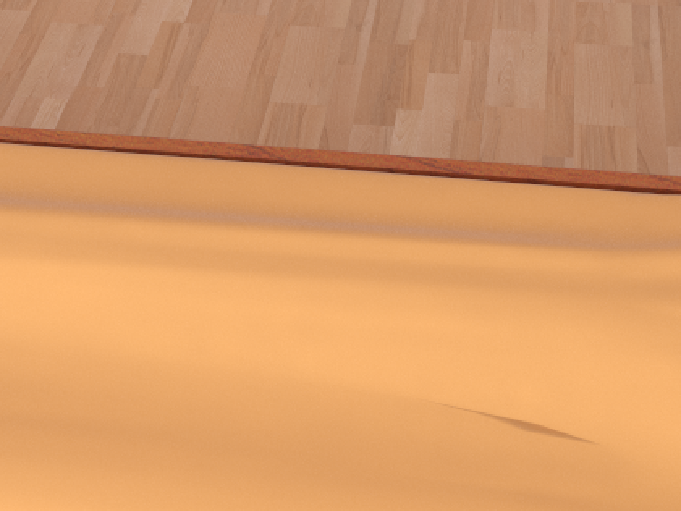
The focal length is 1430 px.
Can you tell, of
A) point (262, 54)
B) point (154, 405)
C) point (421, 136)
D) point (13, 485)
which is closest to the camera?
point (13, 485)

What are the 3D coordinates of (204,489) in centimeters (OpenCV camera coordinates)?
(-8, 14, 90)

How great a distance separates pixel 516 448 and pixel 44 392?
32cm

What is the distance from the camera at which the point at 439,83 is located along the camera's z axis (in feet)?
5.82

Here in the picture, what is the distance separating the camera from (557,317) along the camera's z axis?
1008mm

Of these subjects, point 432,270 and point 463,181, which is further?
point 463,181

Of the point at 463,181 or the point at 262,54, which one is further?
the point at 262,54

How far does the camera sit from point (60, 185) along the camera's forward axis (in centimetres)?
115

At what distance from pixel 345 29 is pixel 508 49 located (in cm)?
21

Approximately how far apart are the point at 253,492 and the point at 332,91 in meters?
0.94

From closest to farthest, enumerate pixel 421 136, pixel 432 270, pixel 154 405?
pixel 154 405
pixel 432 270
pixel 421 136

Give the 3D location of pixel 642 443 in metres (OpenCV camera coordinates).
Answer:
(0.20, 0.12, 0.94)

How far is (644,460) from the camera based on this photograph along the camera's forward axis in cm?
93

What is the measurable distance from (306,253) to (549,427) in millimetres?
226

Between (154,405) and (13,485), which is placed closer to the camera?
(13,485)

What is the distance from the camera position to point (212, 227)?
1.08m

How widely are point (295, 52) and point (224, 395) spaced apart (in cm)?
92

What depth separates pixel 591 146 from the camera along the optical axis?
1678mm

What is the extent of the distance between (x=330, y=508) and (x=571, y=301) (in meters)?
0.25

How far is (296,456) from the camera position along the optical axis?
0.93 metres

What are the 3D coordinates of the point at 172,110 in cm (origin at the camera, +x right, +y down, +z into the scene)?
(-21, -18, 174)

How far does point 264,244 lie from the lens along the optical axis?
1068mm

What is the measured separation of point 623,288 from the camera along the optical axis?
103cm
